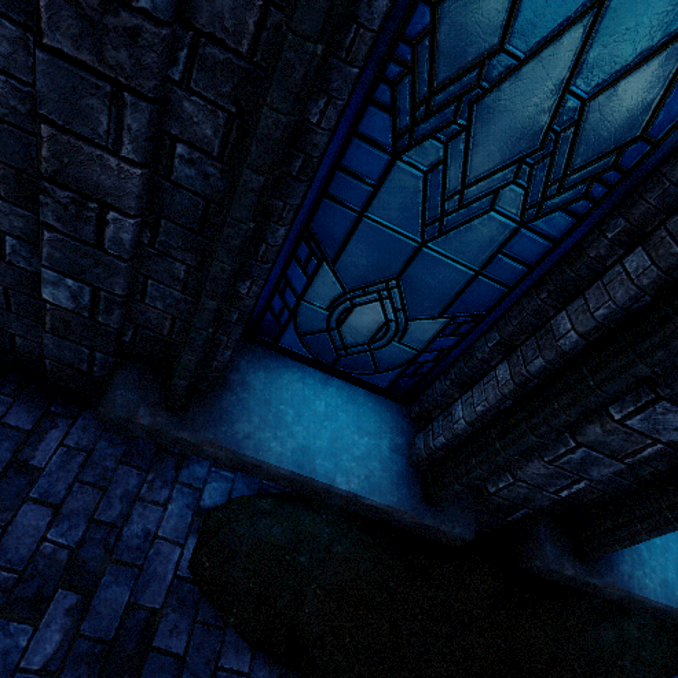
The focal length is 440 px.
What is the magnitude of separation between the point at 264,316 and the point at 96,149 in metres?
1.34

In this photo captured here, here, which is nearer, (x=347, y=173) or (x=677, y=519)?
(x=347, y=173)

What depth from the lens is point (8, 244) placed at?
6.85ft

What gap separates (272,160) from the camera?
4.89ft

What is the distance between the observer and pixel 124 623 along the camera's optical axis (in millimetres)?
2161

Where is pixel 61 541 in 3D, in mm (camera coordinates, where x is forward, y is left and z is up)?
(2268, 1549, -1126)

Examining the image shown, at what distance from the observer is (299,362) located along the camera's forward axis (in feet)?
9.96

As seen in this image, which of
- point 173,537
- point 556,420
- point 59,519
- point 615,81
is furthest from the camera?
point 173,537

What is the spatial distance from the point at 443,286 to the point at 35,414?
264cm

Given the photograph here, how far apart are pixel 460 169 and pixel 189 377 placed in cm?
164

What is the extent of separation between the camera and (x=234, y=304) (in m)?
2.15

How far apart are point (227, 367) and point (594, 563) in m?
2.95

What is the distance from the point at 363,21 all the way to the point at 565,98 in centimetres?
98

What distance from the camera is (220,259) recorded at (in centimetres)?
172

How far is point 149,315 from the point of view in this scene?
2325 millimetres

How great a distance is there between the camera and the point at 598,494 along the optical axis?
10.1ft

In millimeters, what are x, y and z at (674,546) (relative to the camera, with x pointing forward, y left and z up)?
(3681, -2704, -1693)

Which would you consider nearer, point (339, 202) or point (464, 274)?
point (339, 202)

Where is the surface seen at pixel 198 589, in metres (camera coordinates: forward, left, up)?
(2.43, 0.83, -1.47)

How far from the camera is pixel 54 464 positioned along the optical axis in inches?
98.8

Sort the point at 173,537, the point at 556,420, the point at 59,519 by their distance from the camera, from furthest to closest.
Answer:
the point at 173,537, the point at 59,519, the point at 556,420

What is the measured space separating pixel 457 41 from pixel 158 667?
3169 mm

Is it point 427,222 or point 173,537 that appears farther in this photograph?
point 173,537
